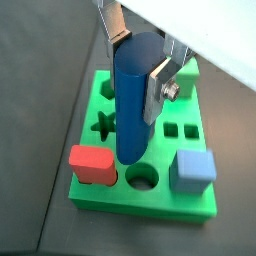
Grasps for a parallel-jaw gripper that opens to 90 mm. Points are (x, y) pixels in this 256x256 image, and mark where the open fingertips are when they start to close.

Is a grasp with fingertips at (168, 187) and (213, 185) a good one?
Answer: Yes

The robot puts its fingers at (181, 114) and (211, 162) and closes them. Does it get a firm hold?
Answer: No

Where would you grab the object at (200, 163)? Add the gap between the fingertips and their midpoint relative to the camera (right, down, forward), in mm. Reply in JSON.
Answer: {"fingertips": [[185, 146], [193, 209]], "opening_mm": 76, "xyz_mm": [97, 52, 237]}

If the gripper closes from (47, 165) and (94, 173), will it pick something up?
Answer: No

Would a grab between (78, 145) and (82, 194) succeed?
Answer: Yes

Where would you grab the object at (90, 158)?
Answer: [[66, 177], [122, 158]]

